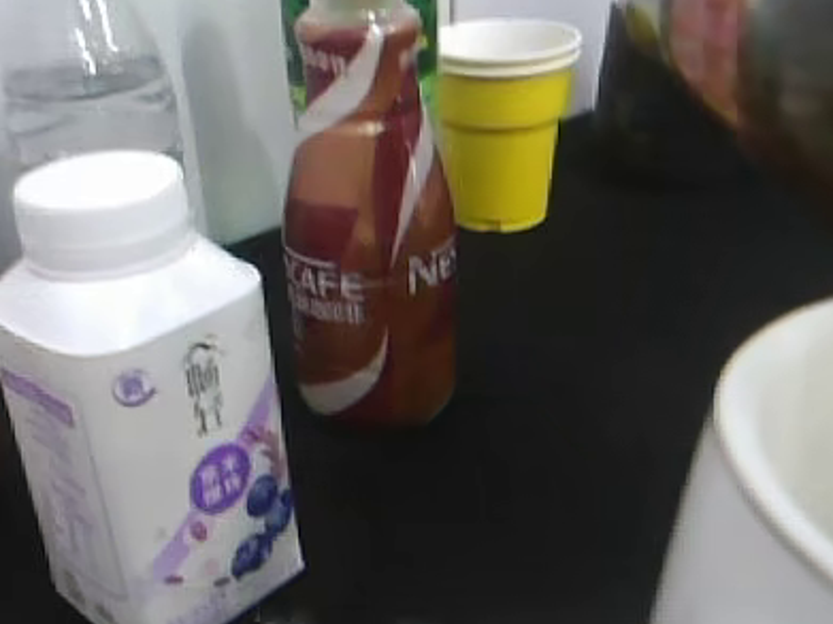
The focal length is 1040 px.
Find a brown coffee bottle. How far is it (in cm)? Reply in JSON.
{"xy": [369, 207], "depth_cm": 31.8}
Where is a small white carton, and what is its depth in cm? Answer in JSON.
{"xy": [150, 409], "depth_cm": 23.7}
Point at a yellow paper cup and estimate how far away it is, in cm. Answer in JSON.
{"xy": [505, 109], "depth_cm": 47.2}
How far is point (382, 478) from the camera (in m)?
0.327
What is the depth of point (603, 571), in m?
0.282
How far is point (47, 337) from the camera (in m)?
0.234
